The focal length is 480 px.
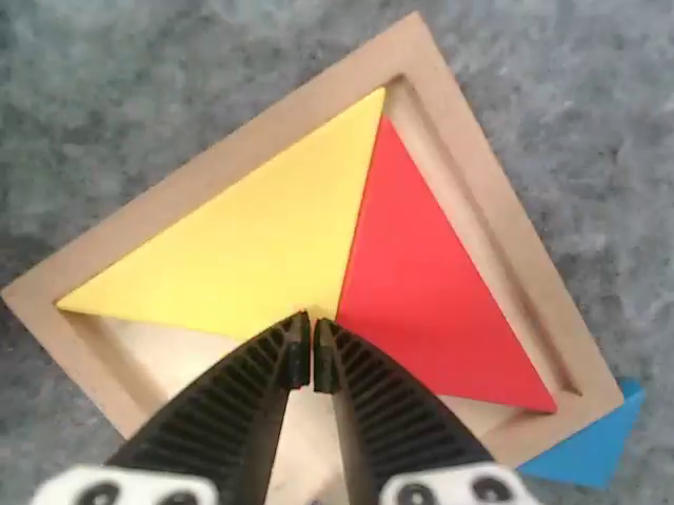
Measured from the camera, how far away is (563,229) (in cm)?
13.4

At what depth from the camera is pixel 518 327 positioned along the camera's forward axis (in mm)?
136

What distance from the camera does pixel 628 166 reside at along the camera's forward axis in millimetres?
131

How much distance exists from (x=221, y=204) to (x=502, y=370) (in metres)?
0.088

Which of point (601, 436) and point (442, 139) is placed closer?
point (442, 139)

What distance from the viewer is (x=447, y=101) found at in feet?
0.380

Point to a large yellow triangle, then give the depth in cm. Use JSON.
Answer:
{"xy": [252, 243], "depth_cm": 12.0}

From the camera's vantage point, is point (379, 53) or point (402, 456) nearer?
point (402, 456)

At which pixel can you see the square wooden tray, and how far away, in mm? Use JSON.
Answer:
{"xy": [443, 85], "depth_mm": 115}

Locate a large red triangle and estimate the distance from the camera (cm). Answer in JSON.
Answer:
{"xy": [421, 295], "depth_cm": 12.8}

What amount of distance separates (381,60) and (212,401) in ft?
0.275

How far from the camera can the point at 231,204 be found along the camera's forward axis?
11.8cm

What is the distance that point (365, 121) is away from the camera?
115mm

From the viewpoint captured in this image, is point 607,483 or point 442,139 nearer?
point 442,139

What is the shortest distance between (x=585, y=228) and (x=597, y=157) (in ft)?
0.065

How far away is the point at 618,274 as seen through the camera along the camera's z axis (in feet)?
0.453

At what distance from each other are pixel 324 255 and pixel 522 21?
78 mm

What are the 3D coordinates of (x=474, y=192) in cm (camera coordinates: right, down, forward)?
(3.6, -1.4, 12.0)

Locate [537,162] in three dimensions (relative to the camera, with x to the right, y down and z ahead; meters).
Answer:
(0.055, -0.023, 0.129)

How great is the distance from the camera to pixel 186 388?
9.4cm
